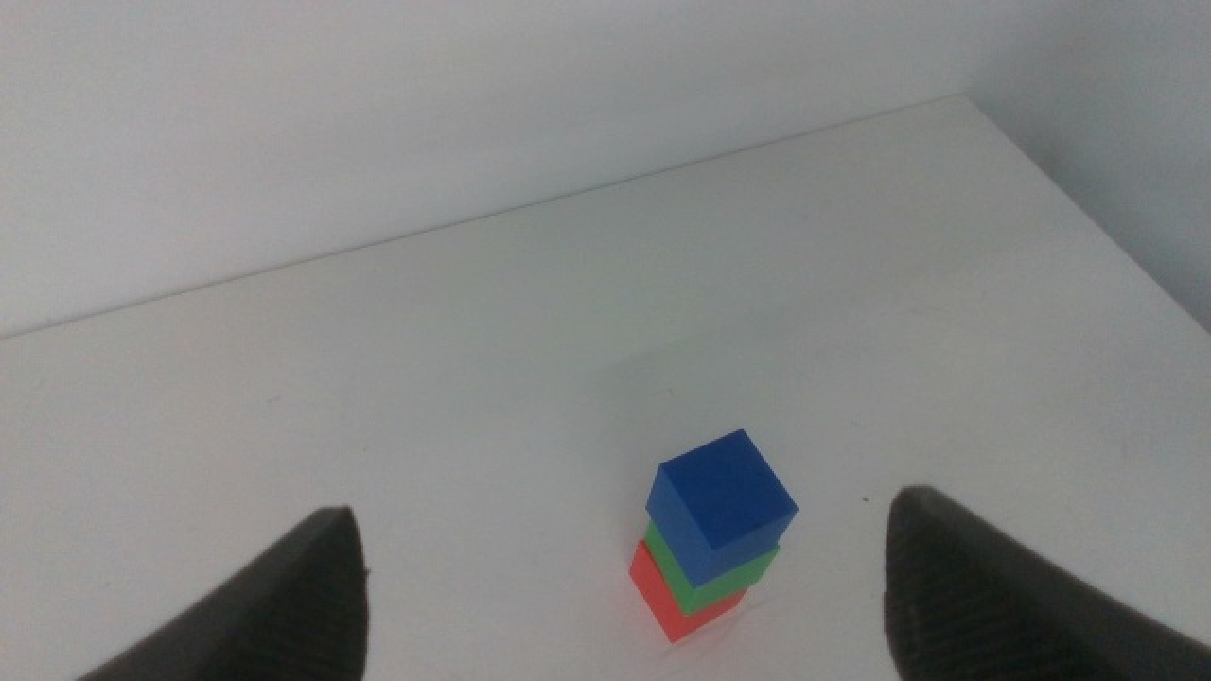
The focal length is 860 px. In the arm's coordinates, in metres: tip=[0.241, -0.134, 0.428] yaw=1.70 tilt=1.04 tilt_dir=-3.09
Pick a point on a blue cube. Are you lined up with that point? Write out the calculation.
Blue cube: at (721, 502)
Going straight down, the gripper lands: below the image
Error right in the image ≈ 0.083 m
Error up in the image ≈ 0.147 m
Image right, in the arm's axes = (cos(yaw), sin(yaw)) = (cos(1.70), sin(1.70)) = (-0.129, 0.992)
Image up, in the arm's axes = (-sin(yaw), cos(yaw)) = (-0.992, -0.129)
Move = error right · image right + error up · image up = 0.083 · (-0.129, 0.992) + 0.147 · (-0.992, -0.129) = (-0.157, 0.063) m
New position = tip + move = (0.241, -0.134) + (-0.157, 0.063) = (0.084, -0.071) m
Length of the move = √((-0.157)² + 0.063²) = 0.169 m
Lined up (within 0.02 m)? 0.169 ≥ 0.02, so no
